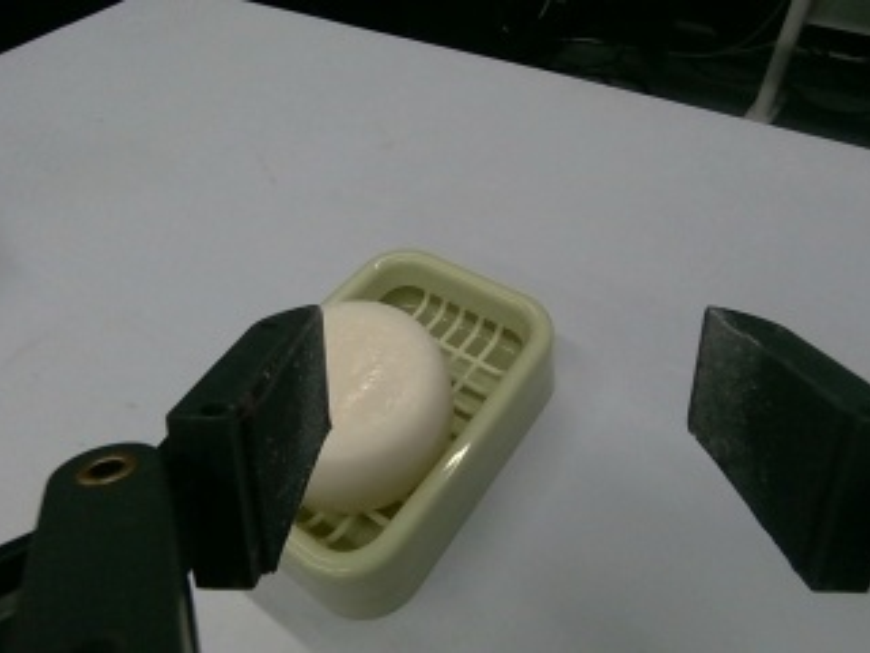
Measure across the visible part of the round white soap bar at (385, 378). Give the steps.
Actual size ~ 6.2 cm
Edge pixels: (372, 507), (393, 309)
Apparent size = sqrt((393 - 372)**2 + (507 - 309)**2) = 199 px
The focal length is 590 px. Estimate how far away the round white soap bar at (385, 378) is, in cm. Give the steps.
Depth = focal length * actual size / apparent size = 590 * 6.2 / 199 = 18.4 cm
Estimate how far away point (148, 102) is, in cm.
41.1
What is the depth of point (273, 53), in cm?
44.7
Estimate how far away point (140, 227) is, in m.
0.321
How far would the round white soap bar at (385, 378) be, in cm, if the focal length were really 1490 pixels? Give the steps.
Depth = focal length * actual size / apparent size = 1490 * 6.2 / 199 = 46.4 cm
